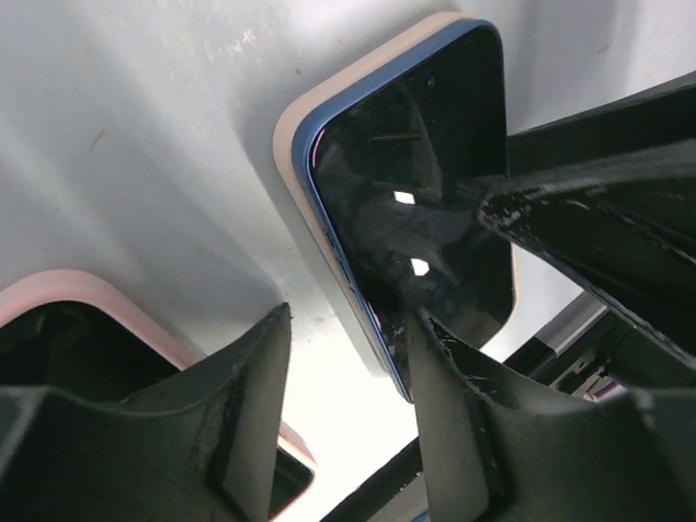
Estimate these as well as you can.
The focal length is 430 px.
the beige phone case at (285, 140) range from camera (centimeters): 11.6
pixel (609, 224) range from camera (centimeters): 12.1
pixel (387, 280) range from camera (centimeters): 14.8
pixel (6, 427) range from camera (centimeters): 3.3
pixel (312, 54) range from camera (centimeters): 11.4
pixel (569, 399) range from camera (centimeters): 7.0
